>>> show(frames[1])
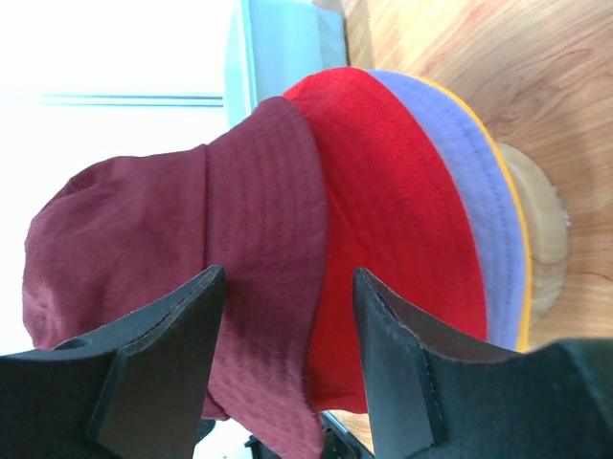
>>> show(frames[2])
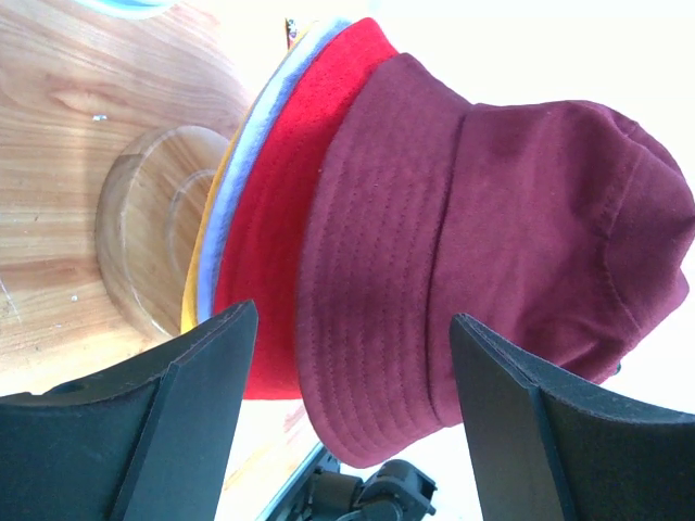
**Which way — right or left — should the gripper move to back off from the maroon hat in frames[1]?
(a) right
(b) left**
a

